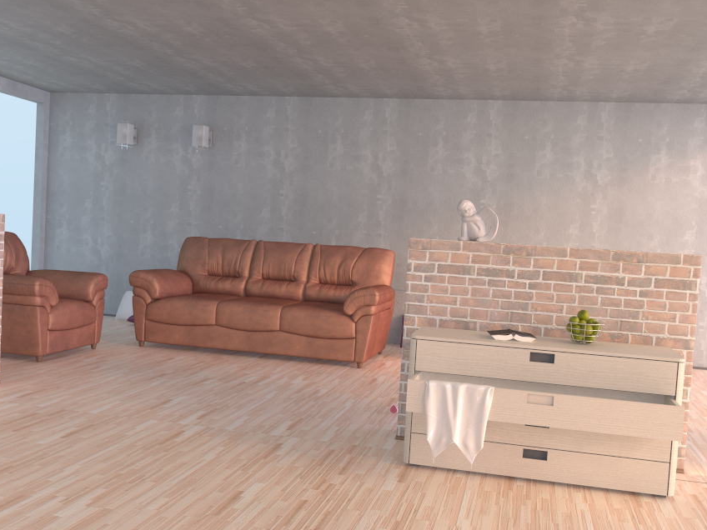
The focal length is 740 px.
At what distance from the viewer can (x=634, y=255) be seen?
357 centimetres

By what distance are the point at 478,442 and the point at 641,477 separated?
74cm

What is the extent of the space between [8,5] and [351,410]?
11.7 ft

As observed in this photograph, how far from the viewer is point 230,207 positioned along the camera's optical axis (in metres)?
7.95

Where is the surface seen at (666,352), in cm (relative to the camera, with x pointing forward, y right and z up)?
(327, 139, -39)

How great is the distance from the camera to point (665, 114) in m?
6.92

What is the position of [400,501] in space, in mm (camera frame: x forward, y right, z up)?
(2944, 189, -947)

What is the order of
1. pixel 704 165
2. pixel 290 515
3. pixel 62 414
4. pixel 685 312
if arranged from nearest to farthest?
pixel 290 515
pixel 685 312
pixel 62 414
pixel 704 165

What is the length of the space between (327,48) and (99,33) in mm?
1730

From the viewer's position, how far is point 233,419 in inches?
161

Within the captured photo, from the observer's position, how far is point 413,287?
3.82 meters

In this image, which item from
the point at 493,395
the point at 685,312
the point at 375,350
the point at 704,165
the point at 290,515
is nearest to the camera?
the point at 290,515

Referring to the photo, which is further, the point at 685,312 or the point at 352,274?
the point at 352,274

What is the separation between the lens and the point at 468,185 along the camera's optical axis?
736cm

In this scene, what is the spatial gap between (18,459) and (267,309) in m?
2.97

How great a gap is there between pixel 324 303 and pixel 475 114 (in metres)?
2.52

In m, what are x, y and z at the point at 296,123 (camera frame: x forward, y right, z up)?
(7.76, -0.60, 1.48)

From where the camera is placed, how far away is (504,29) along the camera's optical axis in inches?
193

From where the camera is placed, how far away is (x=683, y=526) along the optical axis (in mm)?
2837

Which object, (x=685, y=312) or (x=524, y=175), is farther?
(x=524, y=175)

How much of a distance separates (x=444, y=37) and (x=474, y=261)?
83.7 inches

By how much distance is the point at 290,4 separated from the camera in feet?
15.3

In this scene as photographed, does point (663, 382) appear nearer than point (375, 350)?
Yes
